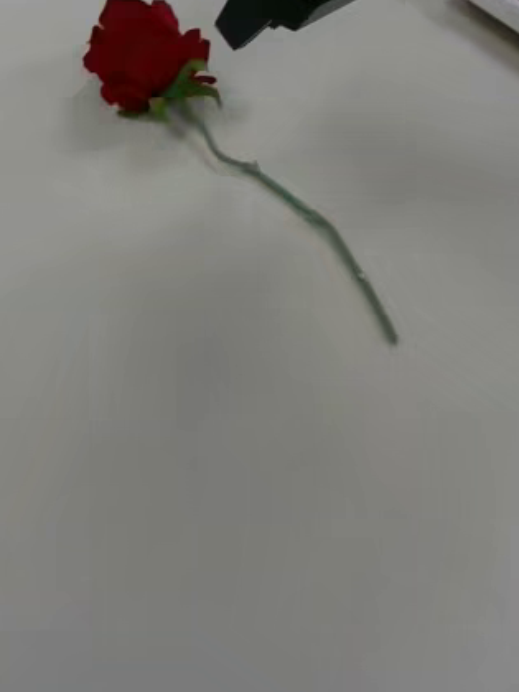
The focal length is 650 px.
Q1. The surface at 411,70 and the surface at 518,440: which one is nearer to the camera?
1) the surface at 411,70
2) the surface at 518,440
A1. 2

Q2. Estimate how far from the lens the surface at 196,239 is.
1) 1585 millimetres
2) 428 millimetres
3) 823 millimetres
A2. 2

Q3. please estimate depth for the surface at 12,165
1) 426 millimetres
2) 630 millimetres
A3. 1

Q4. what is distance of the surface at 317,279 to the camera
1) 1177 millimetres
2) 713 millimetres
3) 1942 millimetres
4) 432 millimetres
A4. 4

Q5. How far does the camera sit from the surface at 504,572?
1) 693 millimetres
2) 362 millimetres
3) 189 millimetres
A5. 2

